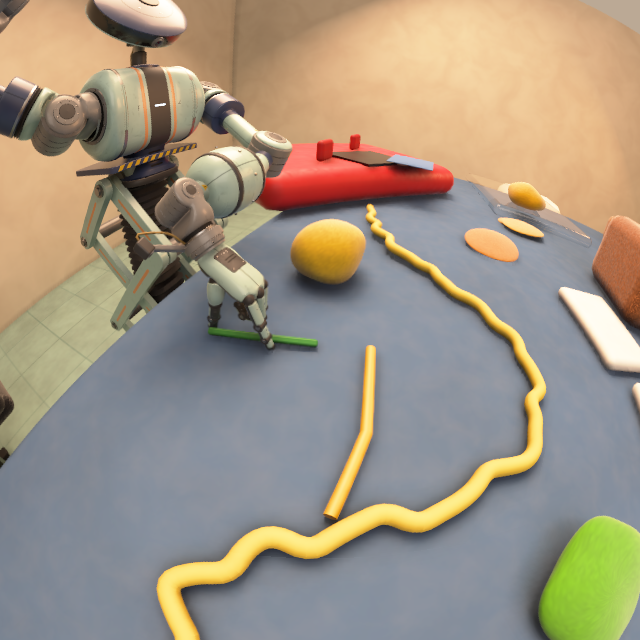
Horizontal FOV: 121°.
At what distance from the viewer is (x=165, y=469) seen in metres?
0.295

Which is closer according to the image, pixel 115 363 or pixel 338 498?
pixel 338 498

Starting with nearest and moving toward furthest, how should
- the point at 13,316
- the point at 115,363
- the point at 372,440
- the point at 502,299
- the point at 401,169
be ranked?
1. the point at 372,440
2. the point at 115,363
3. the point at 502,299
4. the point at 401,169
5. the point at 13,316

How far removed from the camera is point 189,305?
53.3cm

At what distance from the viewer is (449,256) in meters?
0.765

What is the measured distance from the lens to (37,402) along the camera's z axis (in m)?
0.998

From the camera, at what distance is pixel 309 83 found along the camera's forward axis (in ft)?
8.408

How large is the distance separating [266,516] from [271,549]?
38 mm

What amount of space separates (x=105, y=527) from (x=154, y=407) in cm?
17.8

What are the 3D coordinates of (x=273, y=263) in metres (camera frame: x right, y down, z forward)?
(-0.104, -0.126, 0.666)

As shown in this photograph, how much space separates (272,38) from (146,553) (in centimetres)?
396.7

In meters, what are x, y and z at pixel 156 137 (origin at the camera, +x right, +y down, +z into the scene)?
(-0.371, -0.414, 0.532)

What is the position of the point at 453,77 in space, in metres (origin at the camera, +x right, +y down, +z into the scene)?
(1.282, -2.329, 2.058)

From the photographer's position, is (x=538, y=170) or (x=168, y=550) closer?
(x=168, y=550)

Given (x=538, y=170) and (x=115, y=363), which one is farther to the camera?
(x=538, y=170)

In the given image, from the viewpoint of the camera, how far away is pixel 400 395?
0.407 metres

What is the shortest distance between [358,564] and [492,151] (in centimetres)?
332.7

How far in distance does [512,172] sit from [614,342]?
2.777 m

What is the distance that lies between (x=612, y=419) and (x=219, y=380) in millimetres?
693

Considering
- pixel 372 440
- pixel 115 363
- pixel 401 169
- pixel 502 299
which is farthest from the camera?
pixel 401 169

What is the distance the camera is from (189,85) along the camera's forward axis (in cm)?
53.5

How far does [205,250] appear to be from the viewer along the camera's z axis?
0.390 m

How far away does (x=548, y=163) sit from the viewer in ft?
7.094
